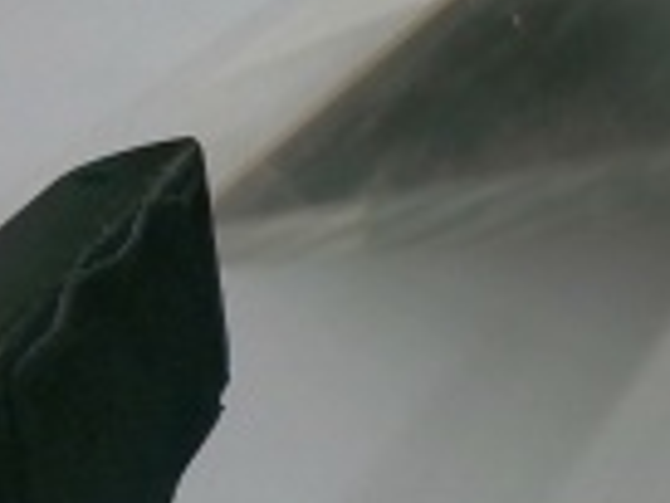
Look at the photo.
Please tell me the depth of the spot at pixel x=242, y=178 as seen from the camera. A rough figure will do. It's about 12 in away.
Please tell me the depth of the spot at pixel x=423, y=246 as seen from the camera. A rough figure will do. It's about 10 in away.
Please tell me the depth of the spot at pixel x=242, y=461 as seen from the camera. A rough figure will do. It's about 9 in away.
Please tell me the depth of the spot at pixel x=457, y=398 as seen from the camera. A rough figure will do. It's about 9 in away.
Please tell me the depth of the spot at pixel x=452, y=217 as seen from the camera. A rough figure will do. It's about 10 in away.
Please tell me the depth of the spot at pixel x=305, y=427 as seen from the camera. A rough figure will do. It's about 9 in away.
